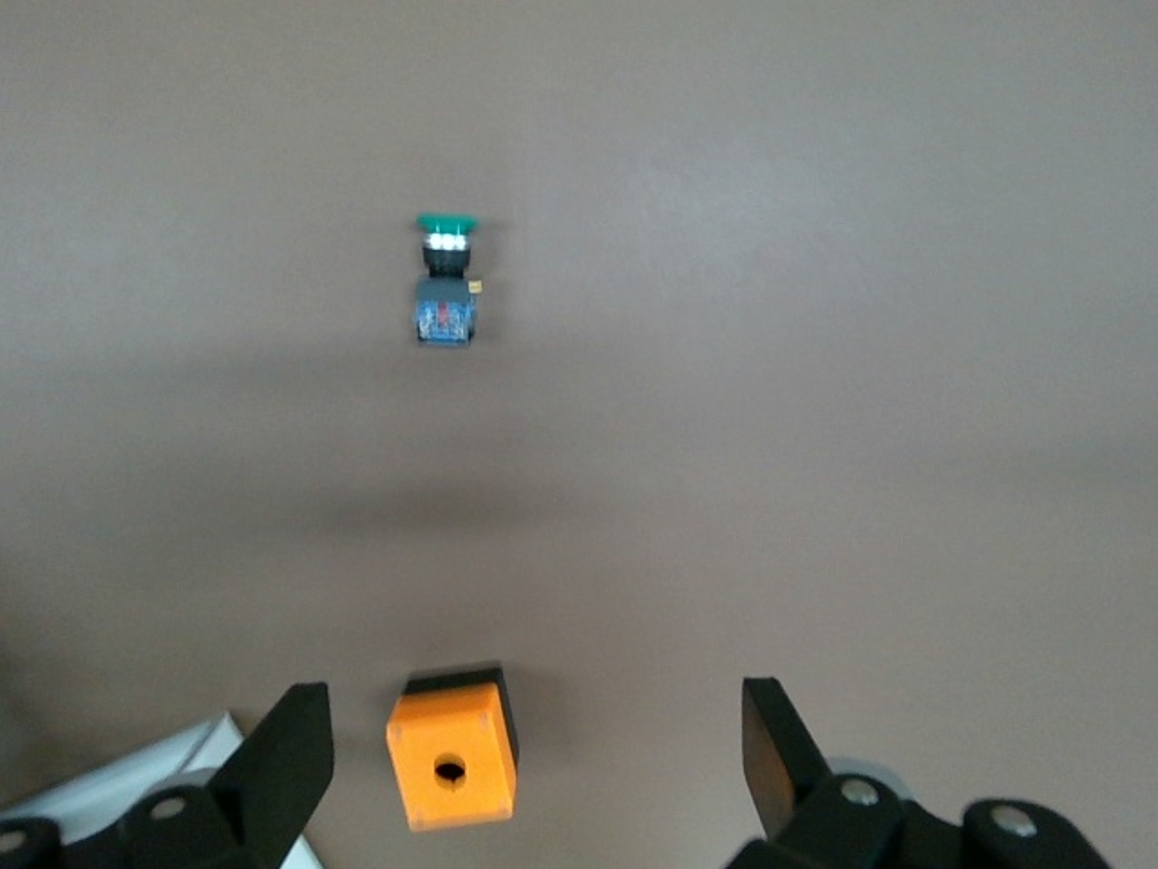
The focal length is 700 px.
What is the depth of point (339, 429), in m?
0.479
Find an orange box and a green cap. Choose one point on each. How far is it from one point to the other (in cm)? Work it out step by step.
Orange box: at (447, 734), depth ≈ 46.4 cm
Green cap: at (453, 225), depth ≈ 42.6 cm
Difference across the image ≈ 32.7 cm
Depth difference = 46.4 − 42.6 = 3.8 cm
Distance = √(difference across the image² + depth difference²) = √(32.7² + 3.8²) = 32.9 cm
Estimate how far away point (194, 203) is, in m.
0.446
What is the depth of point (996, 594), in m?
0.507
